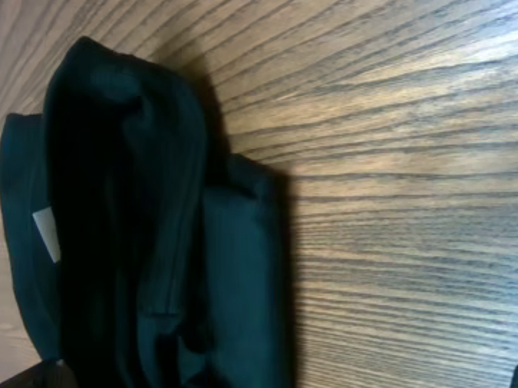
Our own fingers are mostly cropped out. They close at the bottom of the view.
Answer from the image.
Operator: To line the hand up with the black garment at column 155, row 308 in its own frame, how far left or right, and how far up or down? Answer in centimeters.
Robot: Go 6.7 centimeters left and 6.4 centimeters down.
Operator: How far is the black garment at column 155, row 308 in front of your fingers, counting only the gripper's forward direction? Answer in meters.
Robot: The black garment at column 155, row 308 is 0.114 meters ahead.
